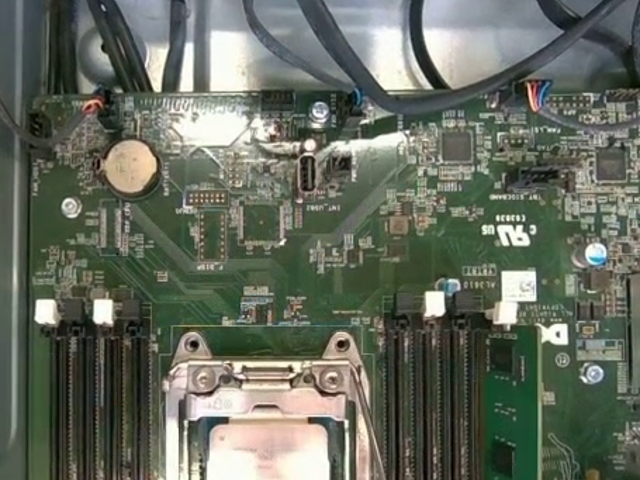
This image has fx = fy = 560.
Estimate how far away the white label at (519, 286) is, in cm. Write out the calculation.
True size ~ 1.3 cm
Endpoints: (501, 286), (536, 286)
Apparent size = 536 - 501 = 35 px
Distance = focal length * true size / apparent size = 560 * 1.3 / 35 = 20.8 cm
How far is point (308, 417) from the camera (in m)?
0.203
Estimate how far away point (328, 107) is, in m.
0.211
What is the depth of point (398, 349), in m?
0.204
